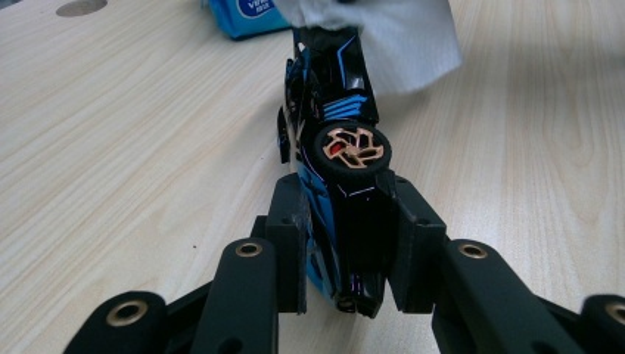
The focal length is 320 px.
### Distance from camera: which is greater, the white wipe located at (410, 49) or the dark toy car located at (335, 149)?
The white wipe lies farther out.

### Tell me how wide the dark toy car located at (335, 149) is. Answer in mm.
roughly 23 mm

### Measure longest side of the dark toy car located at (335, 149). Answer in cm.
close to 9.2 cm

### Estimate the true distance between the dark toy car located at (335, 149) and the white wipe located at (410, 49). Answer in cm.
Best guess: 9.7 cm.

